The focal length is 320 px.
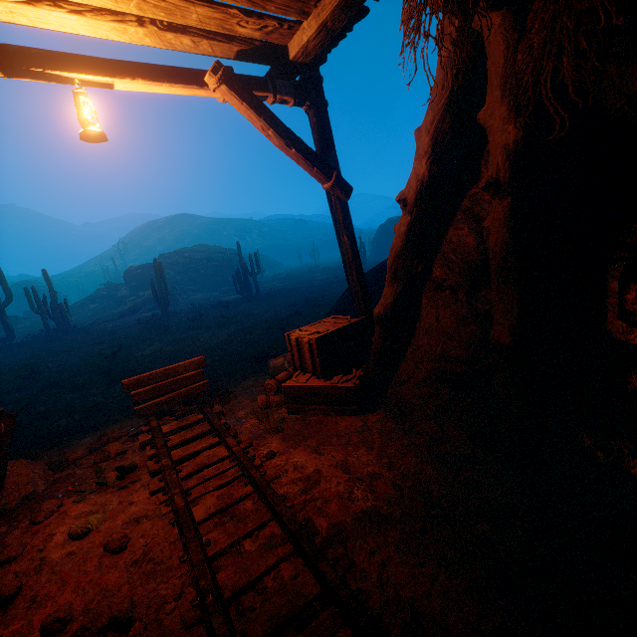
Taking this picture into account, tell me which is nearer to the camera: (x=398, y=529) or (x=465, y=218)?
(x=398, y=529)

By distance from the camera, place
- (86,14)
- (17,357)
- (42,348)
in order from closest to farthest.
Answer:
(86,14)
(17,357)
(42,348)

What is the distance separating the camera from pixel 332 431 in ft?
13.0

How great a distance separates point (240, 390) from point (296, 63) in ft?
17.5

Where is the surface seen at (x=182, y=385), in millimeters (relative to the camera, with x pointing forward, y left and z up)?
(5043, 2151, -1064)

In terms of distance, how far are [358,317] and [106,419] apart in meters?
5.60

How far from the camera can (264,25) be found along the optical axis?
320 centimetres

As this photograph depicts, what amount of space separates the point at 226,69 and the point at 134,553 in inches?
187

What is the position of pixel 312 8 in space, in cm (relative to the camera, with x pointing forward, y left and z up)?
(307, 6, 299)

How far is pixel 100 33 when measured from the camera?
2.94 meters

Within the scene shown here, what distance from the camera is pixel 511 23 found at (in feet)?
7.20

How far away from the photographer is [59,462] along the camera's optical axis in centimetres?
463

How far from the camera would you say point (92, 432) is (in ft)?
19.6

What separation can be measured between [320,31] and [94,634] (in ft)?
17.2

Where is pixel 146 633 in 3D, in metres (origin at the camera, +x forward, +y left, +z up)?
(2.09, 1.12, -2.06)

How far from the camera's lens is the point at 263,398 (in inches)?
197

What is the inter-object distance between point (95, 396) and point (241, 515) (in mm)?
7033

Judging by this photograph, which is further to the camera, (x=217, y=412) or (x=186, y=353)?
(x=186, y=353)

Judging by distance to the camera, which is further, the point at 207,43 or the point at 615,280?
the point at 207,43

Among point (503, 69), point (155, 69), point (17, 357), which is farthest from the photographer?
point (17, 357)

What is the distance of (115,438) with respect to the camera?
507 centimetres

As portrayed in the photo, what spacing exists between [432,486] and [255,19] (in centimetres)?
476

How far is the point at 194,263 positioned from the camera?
105ft
